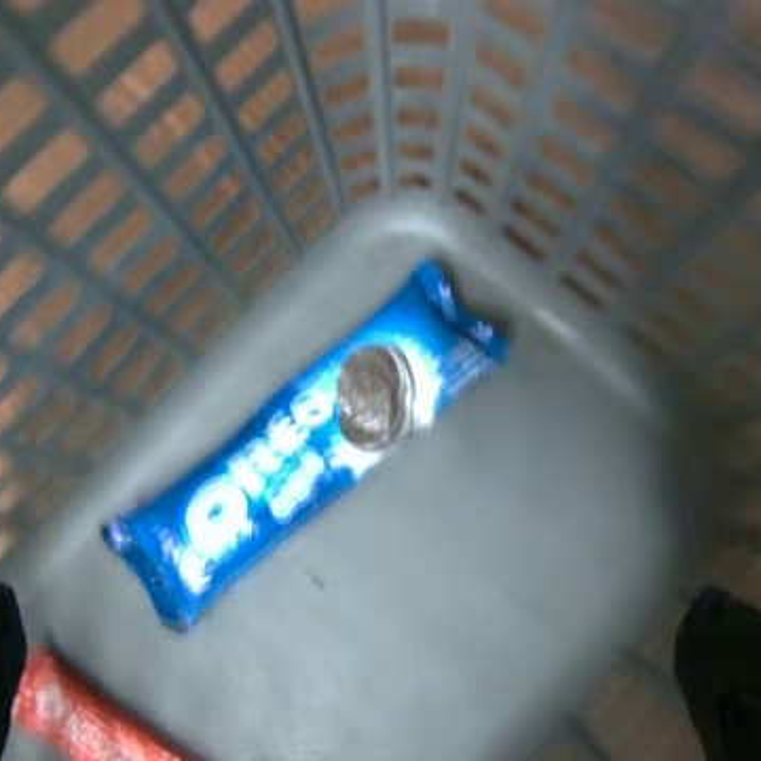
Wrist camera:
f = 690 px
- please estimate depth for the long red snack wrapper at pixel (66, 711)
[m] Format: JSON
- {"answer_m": 0.312}
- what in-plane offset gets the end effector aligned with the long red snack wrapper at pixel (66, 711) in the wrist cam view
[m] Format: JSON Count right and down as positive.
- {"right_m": -0.127, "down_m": 0.201}
